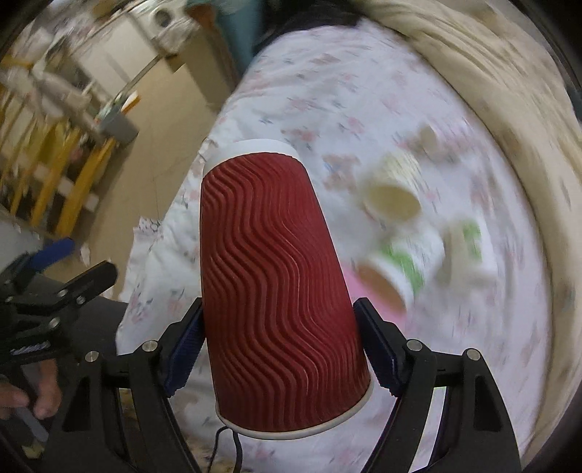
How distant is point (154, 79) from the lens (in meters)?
1.38

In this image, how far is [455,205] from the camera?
0.25 metres

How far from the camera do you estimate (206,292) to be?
0.09m

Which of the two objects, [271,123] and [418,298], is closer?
[418,298]

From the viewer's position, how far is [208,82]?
0.68 metres

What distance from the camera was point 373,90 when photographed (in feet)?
1.02

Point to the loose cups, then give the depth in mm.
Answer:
(393, 197), 215 mm

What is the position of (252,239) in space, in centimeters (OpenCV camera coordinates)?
(-1.2, -0.1, 8.7)

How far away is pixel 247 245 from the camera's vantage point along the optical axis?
0.284ft

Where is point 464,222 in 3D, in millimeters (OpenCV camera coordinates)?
(217, -23, 200)

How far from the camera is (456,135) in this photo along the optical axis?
21.8cm

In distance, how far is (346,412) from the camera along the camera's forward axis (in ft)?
0.20

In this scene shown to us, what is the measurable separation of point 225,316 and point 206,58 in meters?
0.82

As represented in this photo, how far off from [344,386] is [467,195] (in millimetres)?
337

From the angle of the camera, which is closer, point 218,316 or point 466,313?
point 218,316

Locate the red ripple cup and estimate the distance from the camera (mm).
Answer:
(269,284), 80 mm

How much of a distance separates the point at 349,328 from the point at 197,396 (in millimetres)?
251

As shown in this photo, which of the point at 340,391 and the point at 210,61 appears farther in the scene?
the point at 210,61

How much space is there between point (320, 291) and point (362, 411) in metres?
0.23
